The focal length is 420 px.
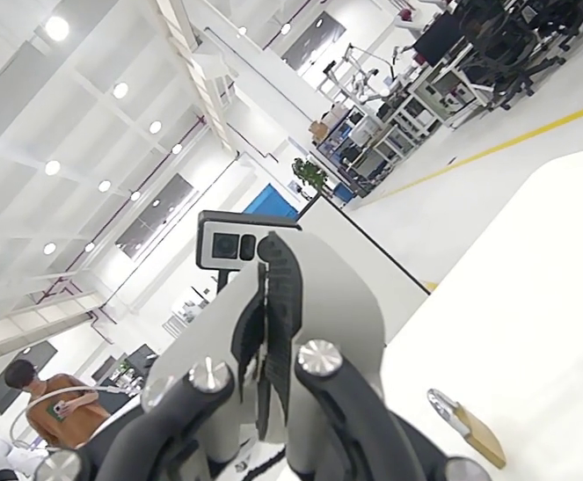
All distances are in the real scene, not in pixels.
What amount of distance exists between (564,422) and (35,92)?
451.9cm

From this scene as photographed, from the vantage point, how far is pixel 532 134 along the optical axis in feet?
11.654

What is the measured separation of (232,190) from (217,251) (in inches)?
259.87

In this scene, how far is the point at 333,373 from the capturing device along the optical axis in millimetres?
82

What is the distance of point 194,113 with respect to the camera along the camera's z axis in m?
6.836

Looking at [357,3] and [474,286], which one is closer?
[474,286]

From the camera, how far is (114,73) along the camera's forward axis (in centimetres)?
493.1

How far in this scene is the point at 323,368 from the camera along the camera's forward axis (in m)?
0.084

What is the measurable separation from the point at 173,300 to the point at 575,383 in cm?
631.8

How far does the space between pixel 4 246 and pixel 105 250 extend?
5.470 ft

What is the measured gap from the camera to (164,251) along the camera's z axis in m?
6.329

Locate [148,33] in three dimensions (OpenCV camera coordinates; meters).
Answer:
(-1.729, -2.547, 5.018)

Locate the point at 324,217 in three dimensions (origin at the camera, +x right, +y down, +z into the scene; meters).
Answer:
(0.196, -0.126, 2.432)

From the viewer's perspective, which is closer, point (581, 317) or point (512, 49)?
point (581, 317)

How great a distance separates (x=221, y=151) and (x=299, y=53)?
2122 millimetres

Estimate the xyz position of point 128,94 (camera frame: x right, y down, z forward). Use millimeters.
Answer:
(-2123, -1946, 5390)

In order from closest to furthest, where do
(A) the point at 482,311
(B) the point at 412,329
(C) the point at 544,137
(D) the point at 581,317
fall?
1. (D) the point at 581,317
2. (A) the point at 482,311
3. (B) the point at 412,329
4. (C) the point at 544,137

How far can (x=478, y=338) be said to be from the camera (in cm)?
44.3

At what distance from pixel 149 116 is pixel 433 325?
638.0 centimetres

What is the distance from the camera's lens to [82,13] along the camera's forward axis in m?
3.744

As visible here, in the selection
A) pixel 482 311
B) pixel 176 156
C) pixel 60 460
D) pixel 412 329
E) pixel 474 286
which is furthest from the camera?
pixel 176 156

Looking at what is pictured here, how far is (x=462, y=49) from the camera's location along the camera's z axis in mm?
5276

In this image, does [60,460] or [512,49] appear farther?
[512,49]
